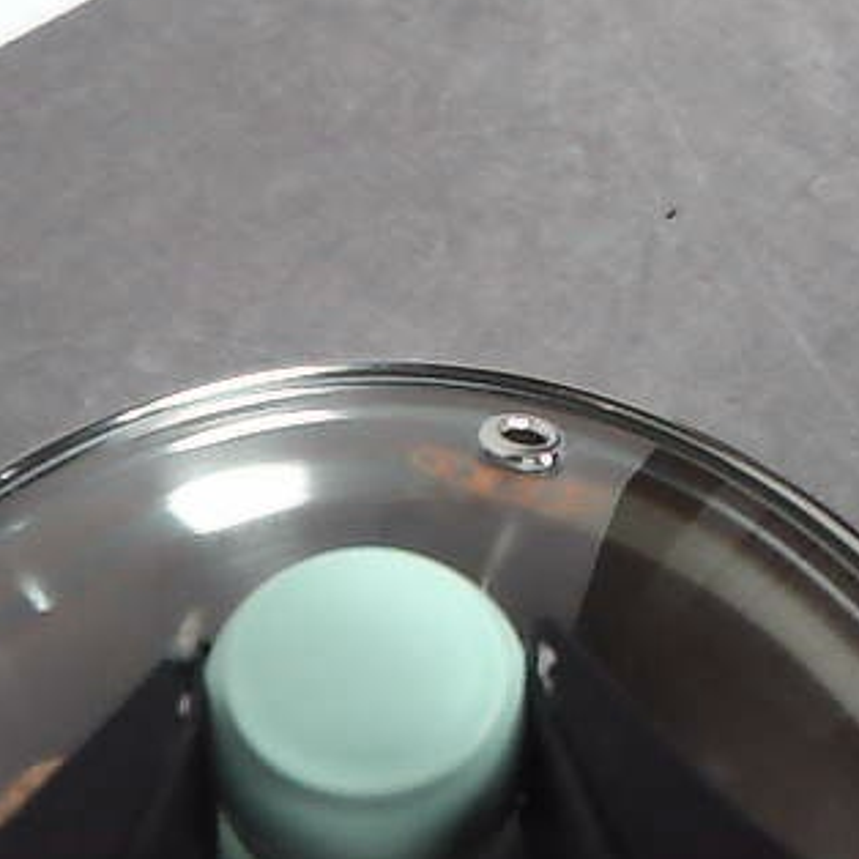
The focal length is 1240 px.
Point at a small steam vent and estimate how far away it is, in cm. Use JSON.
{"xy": [515, 439], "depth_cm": 18.8}
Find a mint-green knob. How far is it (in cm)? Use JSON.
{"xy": [370, 688], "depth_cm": 10.9}
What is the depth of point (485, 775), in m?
0.105
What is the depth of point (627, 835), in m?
0.082
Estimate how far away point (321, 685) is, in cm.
10.9
